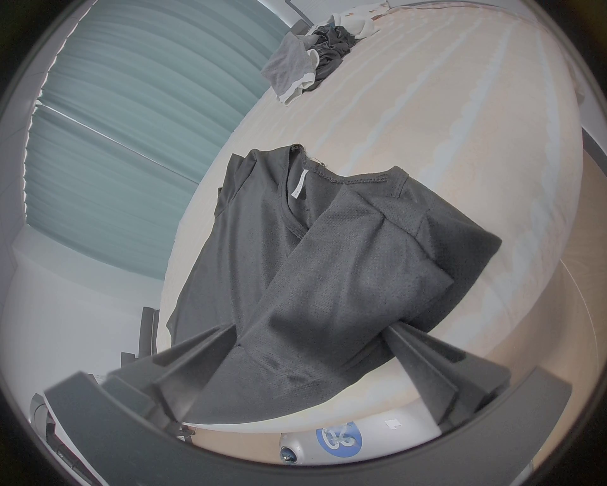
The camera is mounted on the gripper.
greater camera distance (the spot at pixel (x=158, y=180), the spot at pixel (x=261, y=238)) ... the spot at pixel (x=158, y=180)
less depth (the spot at pixel (x=362, y=152) vs the spot at pixel (x=189, y=174)) ... the spot at pixel (x=362, y=152)
range delta the spot at pixel (x=393, y=169) minus the spot at pixel (x=432, y=186) ... 2.0 centimetres
